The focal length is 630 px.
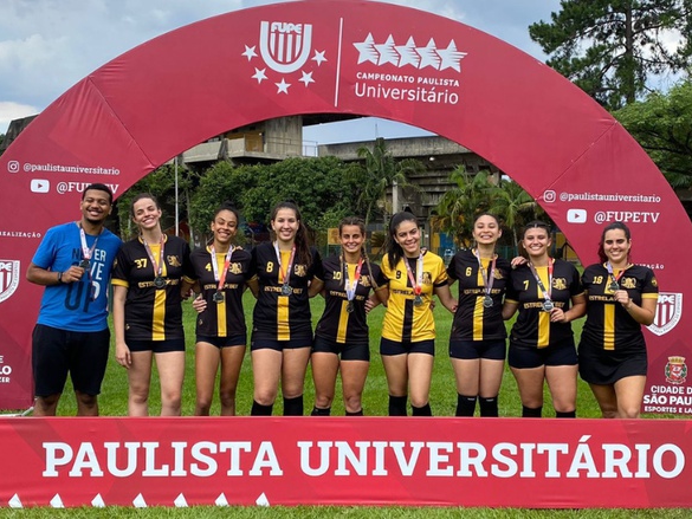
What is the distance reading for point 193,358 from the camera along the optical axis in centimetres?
874

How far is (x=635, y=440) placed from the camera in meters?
3.76

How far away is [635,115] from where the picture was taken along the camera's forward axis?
21244 mm

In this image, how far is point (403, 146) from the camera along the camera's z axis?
1509 inches

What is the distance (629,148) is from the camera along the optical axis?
564 cm

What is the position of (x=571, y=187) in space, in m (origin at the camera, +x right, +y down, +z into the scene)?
(1.99, -0.64, 5.63)

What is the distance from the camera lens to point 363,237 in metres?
4.63

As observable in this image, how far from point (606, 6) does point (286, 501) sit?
97.9 feet

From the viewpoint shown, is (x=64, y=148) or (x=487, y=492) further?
(x=64, y=148)

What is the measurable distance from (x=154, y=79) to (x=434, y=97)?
97.0 inches

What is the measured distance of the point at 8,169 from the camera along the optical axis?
17.7 ft

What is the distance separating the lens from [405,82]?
5.61 metres

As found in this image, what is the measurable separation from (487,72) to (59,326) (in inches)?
160

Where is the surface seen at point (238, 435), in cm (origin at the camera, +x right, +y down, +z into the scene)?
(-63, 104, 371)

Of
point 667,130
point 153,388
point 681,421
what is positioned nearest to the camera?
point 681,421

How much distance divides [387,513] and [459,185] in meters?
28.3

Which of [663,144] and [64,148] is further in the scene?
[663,144]

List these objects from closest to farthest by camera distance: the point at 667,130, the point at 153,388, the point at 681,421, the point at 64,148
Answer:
the point at 681,421 < the point at 64,148 < the point at 153,388 < the point at 667,130

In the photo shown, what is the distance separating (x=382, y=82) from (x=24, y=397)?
4221mm

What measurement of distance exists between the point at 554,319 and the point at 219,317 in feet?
7.69

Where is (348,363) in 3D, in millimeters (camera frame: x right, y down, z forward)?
(17, 755, 4591)

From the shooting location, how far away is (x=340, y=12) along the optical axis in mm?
5574

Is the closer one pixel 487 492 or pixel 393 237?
pixel 487 492
